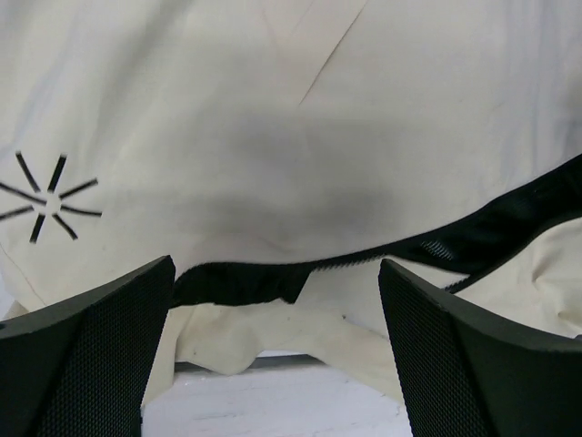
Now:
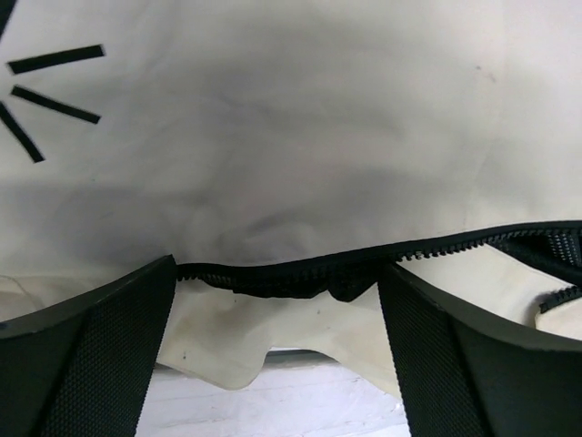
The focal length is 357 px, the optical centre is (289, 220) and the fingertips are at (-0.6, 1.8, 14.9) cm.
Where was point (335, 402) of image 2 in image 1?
[335, 402]
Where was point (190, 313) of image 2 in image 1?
[194, 325]
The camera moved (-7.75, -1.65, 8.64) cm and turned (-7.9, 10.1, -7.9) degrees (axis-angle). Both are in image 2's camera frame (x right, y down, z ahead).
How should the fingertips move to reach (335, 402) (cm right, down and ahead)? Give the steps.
Match in image 1: (335, 402)
Lens distortion: small
With the camera's turn undone = (335, 402) rotated by (7.9, -10.1, 7.9) degrees = (250, 344)
Shift in x = 250 - 335 = -85 px
Pixels from centre = 250 - 289 = -39 px
Depth = (focal length * move right - pixels from centre * move ahead) / shift = (357 * (-7.75) - (-39) * 8.64) / (-85) = (-2766.75 - (-336.96)) / (-85) = -2429.79 / (-85) = 28.6 cm
Right of the camera = (x - centre x) * depth / focal length = (335 - 289) * 28.6 / 357 = 3.7 cm
Down from the camera = (y - centre y) * depth / focal length = (402 - 220) * 28.6 / 357 = 14.6 cm
From the fingertips = (right, down, depth) - fingertips = (3.7, 14.6, 28.6) - (-0.6, 1.8, 14.9) = (4.3, 12.8, 13.7) cm
Between the fingers? no
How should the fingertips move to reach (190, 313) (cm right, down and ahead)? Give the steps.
Match in image 1: (194, 325)
Lens distortion: small
With the camera's turn undone = (194, 325) rotated by (7.9, -10.1, 7.9) degrees = (115, 260)
Shift in x = 115 - 190 = -75 px
Pixels from centre = 115 - 289 = -174 px
Depth = (focal length * move right - pixels from centre * move ahead) / shift = (357 * (-7.75) - (-174) * 8.64) / (-75) = (-2766.75 - (-1503.36)) / (-75) = -1263.39 / (-75) = 16.8 cm
Right of the camera = (x - centre x) * depth / focal length = (190 - 289) * 16.8 / 357 = -4.7 cm
Down from the camera = (y - centre y) * depth / focal length = (313 - 220) * 16.8 / 357 = 4.4 cm
From the fingertips = (right, down, depth) - fingertips = (-4.7, 4.4, 16.8) - (-0.6, 1.8, 14.9) = (-4.1, 2.6, 1.9) cm
Between the fingers? no
